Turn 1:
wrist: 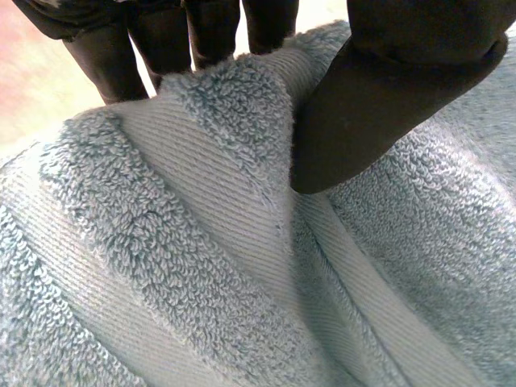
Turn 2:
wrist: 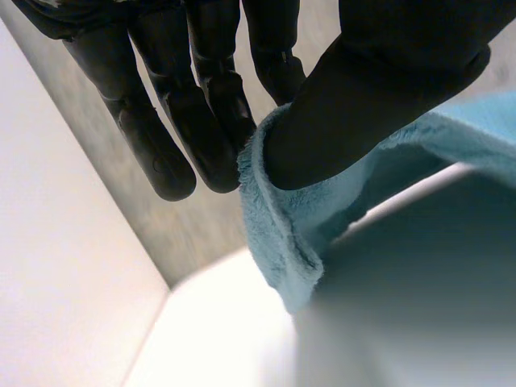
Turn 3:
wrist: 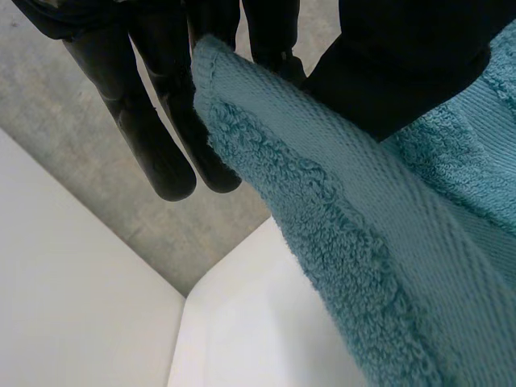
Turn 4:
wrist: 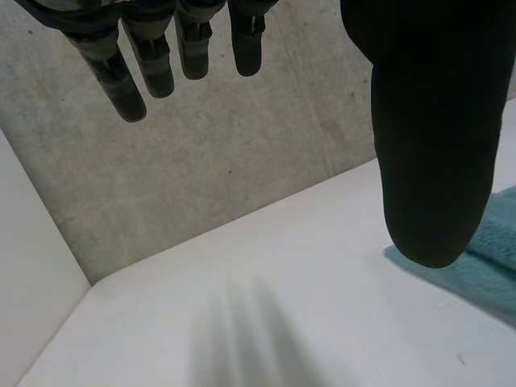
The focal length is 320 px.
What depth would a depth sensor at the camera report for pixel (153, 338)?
Maybe 35.5 centimetres.
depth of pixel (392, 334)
Somewhere near 23.3 centimetres.
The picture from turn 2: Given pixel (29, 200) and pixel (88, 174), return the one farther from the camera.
That's pixel (88, 174).
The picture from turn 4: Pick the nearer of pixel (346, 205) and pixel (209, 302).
Pixel (209, 302) sits closer.
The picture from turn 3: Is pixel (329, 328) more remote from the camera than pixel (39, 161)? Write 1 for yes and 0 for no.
0
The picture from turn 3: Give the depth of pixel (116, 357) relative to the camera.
Its depth is about 33.6 centimetres.
